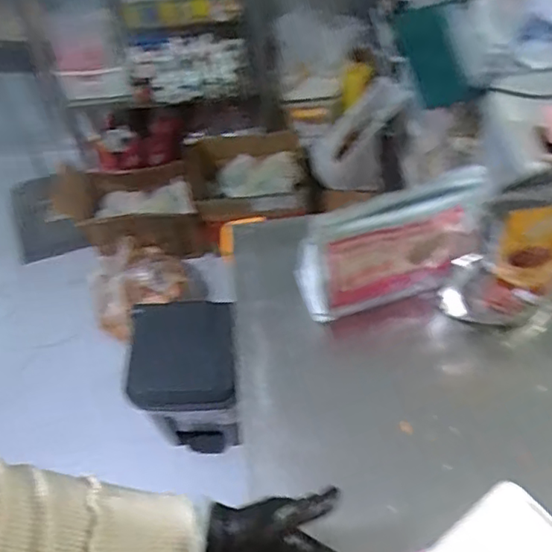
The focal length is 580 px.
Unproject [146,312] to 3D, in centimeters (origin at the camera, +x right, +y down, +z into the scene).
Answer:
(-27.8, 7.8, 124.1)

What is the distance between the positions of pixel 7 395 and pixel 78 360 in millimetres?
338

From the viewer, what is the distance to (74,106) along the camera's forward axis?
1.71 metres

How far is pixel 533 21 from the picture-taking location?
1043 mm

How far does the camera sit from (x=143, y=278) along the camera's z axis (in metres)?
1.50

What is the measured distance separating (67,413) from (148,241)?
1.943 ft

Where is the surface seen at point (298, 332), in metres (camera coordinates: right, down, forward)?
(0.028, 0.070, 0.716)

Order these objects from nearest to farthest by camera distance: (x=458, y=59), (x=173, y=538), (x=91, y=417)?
(x=173, y=538) < (x=458, y=59) < (x=91, y=417)

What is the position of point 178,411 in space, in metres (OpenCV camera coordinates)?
(-0.193, 0.268, 1.140)

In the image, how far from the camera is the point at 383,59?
1574 mm

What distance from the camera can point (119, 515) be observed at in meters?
0.44

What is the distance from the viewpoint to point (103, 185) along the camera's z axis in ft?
5.69

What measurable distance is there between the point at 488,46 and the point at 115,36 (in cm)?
82.6

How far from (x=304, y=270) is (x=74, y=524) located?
1.228 ft

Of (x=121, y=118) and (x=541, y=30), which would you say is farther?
(x=121, y=118)

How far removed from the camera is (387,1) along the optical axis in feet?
5.07

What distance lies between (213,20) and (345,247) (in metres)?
1.07

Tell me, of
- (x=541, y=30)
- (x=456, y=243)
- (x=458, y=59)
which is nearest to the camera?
(x=456, y=243)

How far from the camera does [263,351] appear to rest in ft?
2.35

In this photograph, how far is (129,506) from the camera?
447mm

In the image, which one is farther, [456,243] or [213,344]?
[213,344]

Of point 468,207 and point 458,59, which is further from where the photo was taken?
point 458,59

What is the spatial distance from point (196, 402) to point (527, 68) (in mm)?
864
